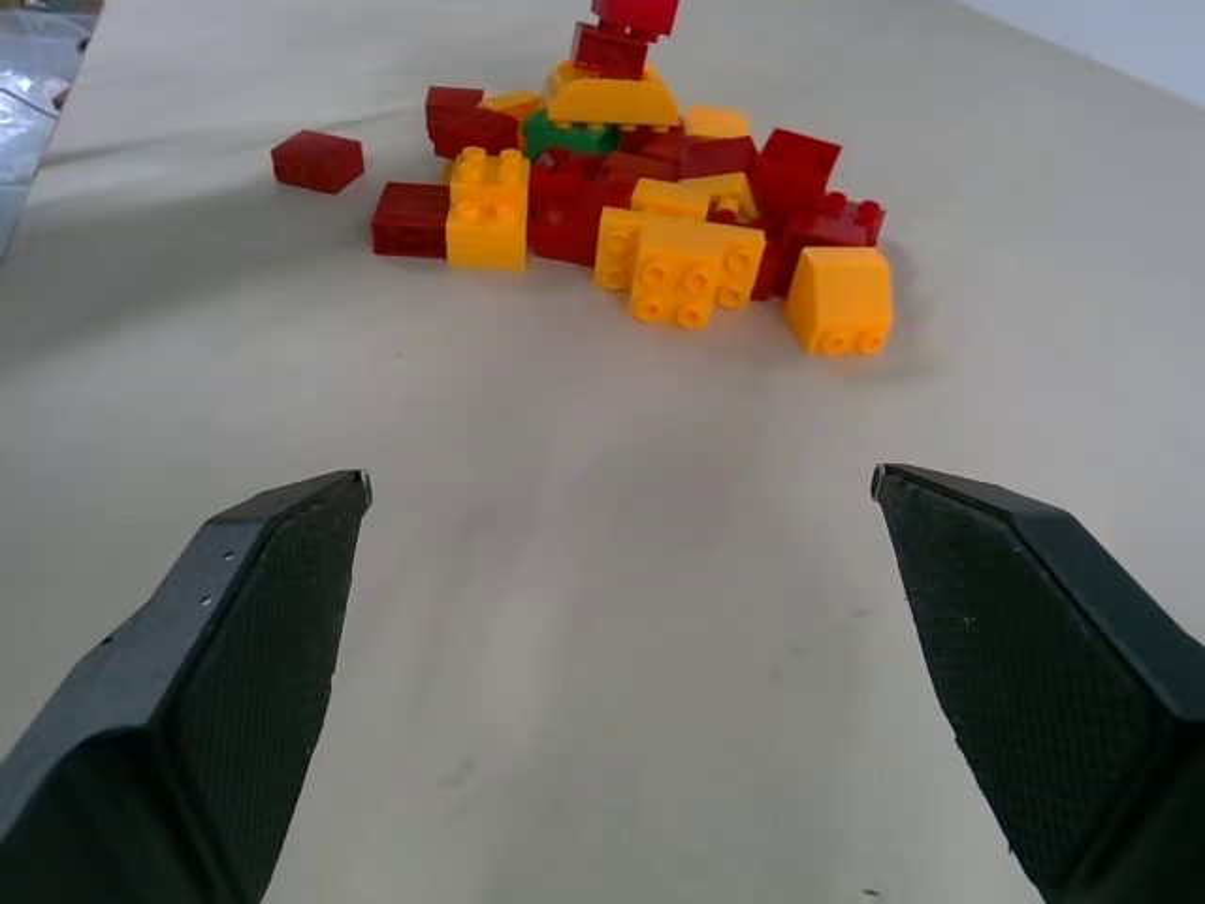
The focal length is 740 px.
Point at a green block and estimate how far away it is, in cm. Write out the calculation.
Pixel: (578, 140)
Opposite edges: (526, 135), (618, 130)
Apparent size = sqrt((618 - 526)**2 + (135 - 130)**2) = 92 px
True size ~ 4.2 cm
Depth = focal length * true size / apparent size = 740 * 4.2 / 92 = 33.8 cm
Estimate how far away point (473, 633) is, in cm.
17.6
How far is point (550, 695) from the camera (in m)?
0.166
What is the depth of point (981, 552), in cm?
7.8
